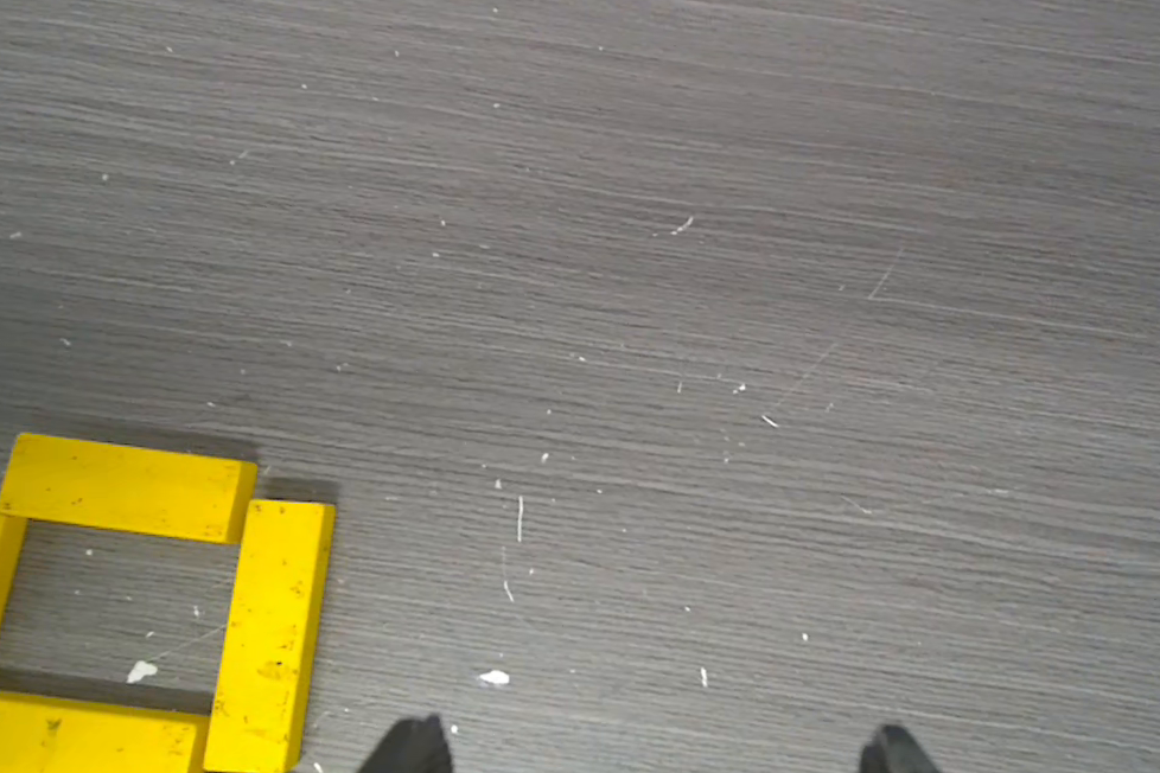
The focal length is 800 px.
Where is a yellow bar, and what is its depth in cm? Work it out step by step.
Location: (292, 529)
Opposite edges: (227, 631), (316, 645)
Span in pixels = √((316 - 227)² + (645 - 631)²) = 90 px
True span ≈ 3.4 cm
Distance from the camera = focal length × true span / span in pixels = 800 × 3.4 / 90 = 30.2 cm
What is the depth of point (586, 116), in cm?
37.0
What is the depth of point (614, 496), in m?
0.327
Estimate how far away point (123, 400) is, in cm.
33.7
